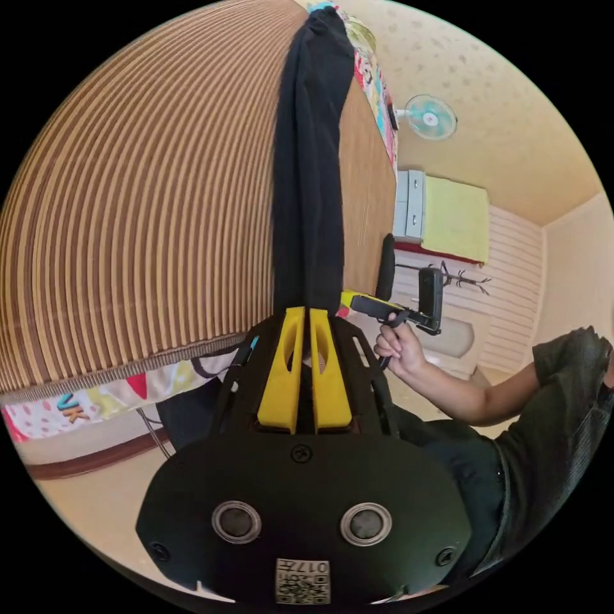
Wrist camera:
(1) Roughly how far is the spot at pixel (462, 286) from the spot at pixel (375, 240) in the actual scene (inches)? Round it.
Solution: 100 inches
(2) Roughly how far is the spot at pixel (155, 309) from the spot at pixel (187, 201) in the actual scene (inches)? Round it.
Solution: 5 inches
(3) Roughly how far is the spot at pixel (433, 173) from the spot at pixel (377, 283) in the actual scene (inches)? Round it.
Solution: 94 inches
